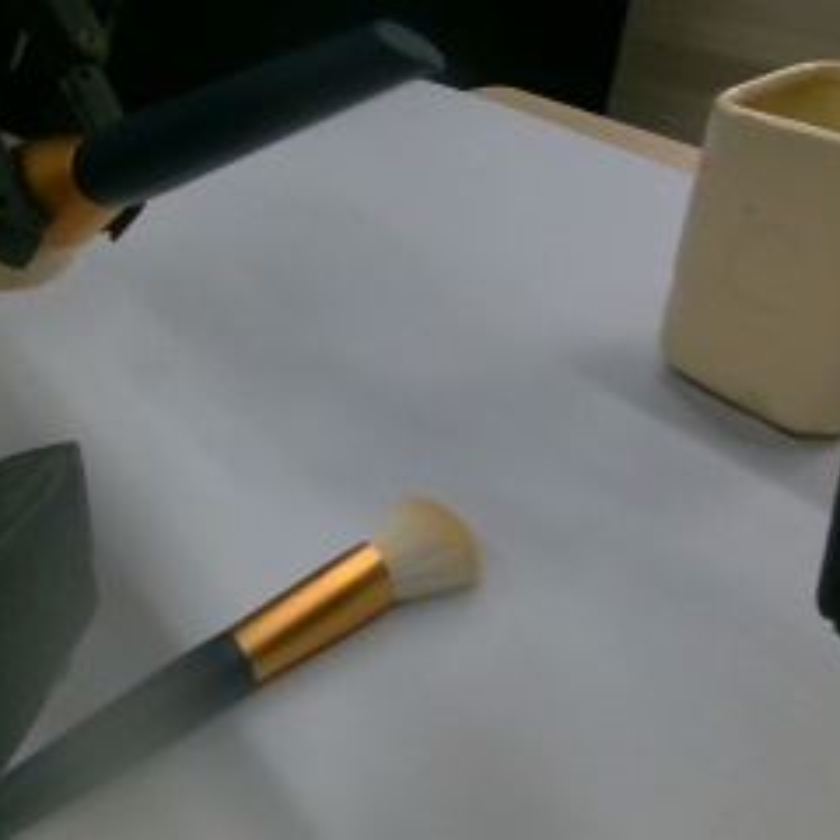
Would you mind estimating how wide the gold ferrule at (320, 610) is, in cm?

~2 cm

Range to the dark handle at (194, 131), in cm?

~14 cm

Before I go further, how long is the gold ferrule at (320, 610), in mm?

~44 mm

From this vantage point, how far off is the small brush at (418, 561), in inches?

~9 in

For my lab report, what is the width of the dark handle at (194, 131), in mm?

~12 mm

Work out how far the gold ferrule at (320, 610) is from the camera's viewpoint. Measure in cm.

~21 cm

